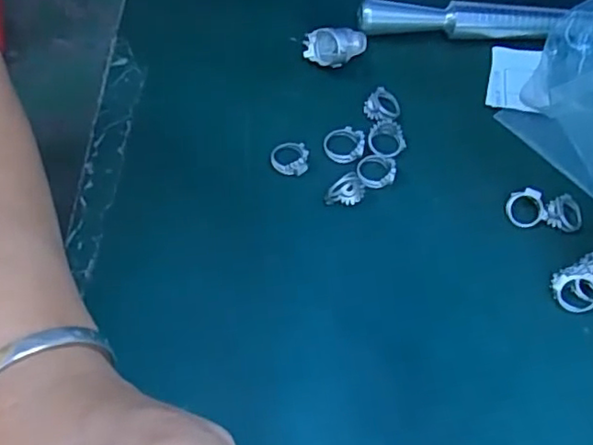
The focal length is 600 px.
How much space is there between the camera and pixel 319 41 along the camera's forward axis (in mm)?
371

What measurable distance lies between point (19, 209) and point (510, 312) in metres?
0.24

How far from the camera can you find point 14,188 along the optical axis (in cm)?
22.8

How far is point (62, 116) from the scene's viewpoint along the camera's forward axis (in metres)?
1.16

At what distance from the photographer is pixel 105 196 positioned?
32.8 centimetres

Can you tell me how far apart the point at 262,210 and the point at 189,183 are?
44 mm

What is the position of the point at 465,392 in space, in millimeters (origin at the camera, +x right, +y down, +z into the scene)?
(82, 82, 293)

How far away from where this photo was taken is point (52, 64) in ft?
4.24

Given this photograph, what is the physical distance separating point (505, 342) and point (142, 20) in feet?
0.96

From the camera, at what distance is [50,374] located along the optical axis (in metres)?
0.18

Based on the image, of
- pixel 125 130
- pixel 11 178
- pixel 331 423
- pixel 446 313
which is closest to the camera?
pixel 11 178

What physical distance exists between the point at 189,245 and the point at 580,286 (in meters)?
0.21

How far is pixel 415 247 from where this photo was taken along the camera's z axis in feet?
1.07

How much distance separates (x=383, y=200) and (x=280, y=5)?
161 mm

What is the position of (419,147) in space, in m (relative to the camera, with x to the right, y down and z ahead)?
(0.073, -0.045, 0.358)

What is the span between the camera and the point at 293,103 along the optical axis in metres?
0.37

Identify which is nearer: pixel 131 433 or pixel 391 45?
pixel 131 433

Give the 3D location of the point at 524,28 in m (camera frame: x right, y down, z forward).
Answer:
(0.149, -0.127, 0.392)

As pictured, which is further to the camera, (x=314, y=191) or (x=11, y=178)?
(x=314, y=191)

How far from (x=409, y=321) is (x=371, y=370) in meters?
0.03

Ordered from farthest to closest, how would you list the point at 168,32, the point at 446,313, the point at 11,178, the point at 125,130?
the point at 168,32 > the point at 125,130 > the point at 446,313 > the point at 11,178

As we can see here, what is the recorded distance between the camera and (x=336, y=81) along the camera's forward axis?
1.243ft

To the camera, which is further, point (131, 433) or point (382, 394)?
point (382, 394)
